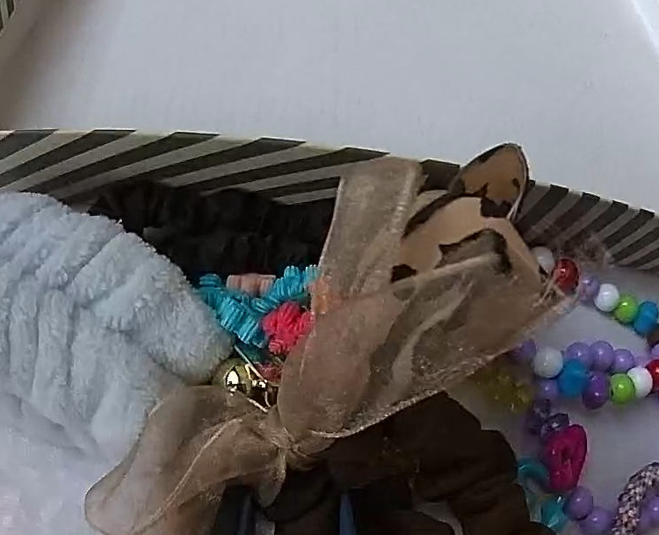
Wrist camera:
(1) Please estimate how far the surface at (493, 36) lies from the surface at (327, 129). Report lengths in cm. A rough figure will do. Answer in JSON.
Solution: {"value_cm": 11}
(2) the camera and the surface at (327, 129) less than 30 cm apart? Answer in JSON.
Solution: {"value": true}
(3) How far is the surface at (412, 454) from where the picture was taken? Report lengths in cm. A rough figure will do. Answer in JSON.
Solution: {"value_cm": 11}
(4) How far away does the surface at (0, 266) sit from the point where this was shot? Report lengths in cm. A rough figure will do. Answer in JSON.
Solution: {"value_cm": 10}
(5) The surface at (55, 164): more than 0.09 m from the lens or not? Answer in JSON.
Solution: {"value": true}
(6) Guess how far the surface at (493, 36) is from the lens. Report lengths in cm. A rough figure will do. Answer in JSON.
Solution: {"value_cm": 22}
